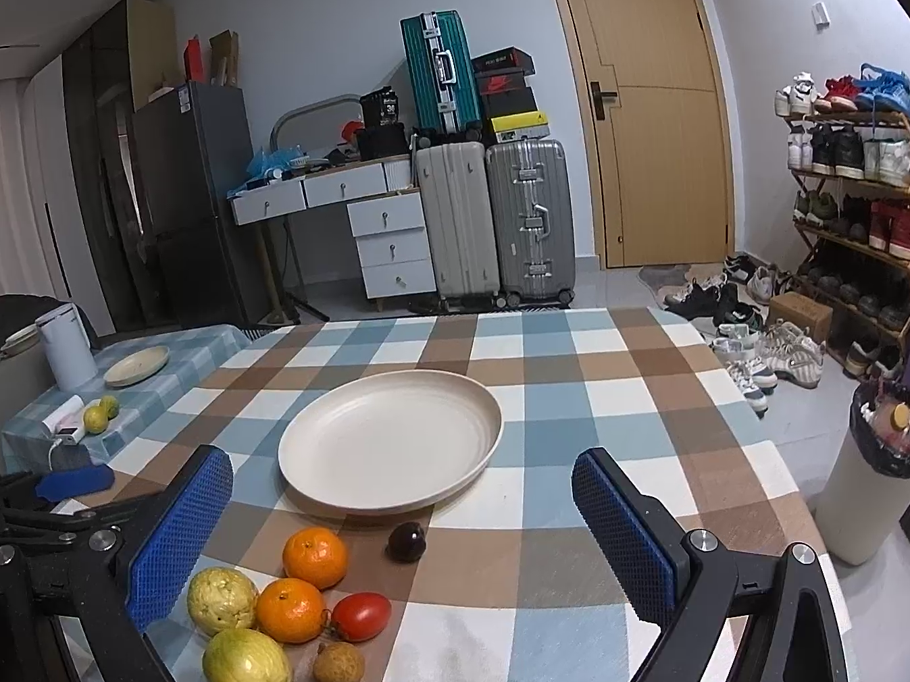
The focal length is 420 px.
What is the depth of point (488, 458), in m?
0.31
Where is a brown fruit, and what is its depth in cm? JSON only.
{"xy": [340, 664], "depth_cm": 16.6}
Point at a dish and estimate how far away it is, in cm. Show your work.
Pixel: (396, 441)
Edge pixels: (280, 469), (501, 417)
Apparent size = sqrt((501 - 280)^2 + (469 - 417)^2) = 227 px
Actual size ≈ 20.0 cm
Depth = focal length * actual size / apparent size = 420 * 20.0 / 227 = 37.0 cm
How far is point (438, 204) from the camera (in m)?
1.90
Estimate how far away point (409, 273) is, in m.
2.10
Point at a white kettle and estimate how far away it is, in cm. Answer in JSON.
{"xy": [62, 329], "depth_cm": 91.7}
